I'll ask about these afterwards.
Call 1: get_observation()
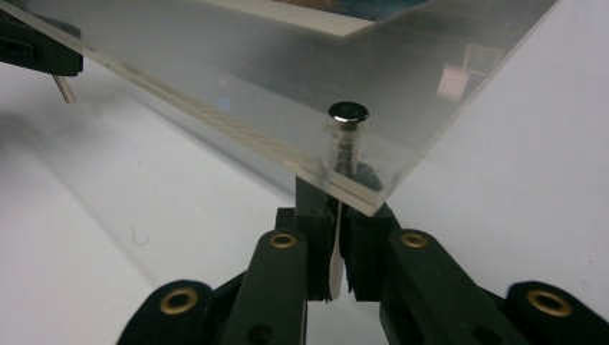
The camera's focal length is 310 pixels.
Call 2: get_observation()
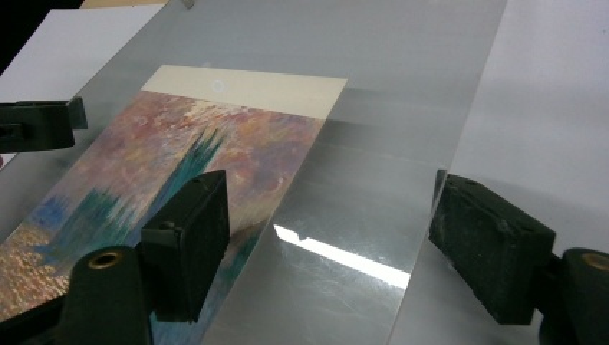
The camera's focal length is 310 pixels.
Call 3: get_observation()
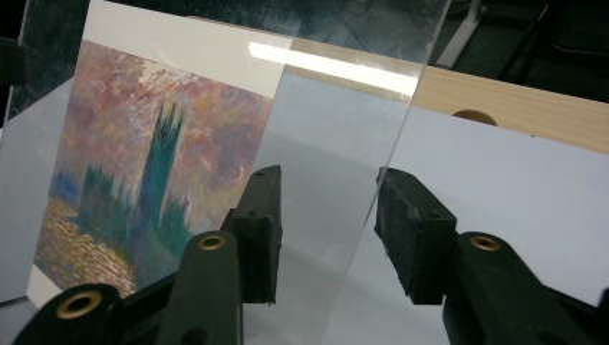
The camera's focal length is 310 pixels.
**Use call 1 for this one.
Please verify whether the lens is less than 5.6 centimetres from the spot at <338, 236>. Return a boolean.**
false

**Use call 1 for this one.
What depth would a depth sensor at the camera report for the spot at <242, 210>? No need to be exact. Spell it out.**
sixteen centimetres

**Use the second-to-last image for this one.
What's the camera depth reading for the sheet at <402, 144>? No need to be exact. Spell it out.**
thirteen centimetres

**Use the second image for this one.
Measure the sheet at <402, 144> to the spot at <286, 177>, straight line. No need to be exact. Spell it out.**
seven centimetres

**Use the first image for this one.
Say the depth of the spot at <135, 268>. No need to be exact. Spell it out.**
fourteen centimetres

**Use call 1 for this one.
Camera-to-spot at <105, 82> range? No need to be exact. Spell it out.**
twenty-five centimetres

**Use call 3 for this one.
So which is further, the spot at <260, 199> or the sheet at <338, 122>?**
the sheet at <338, 122>

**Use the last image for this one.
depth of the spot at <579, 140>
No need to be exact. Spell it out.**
thirty-one centimetres

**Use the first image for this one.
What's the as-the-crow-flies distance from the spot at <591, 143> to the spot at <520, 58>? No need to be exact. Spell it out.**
eight centimetres

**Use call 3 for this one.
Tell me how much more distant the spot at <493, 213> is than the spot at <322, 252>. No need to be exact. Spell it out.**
fourteen centimetres

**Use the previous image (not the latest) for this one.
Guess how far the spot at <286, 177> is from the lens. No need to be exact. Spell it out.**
nine centimetres

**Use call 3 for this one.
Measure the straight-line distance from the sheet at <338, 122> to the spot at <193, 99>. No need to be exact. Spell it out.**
seven centimetres

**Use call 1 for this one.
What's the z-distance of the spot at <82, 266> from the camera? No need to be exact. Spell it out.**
fifteen centimetres

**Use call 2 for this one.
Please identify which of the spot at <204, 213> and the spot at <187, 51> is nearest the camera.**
the spot at <204, 213>

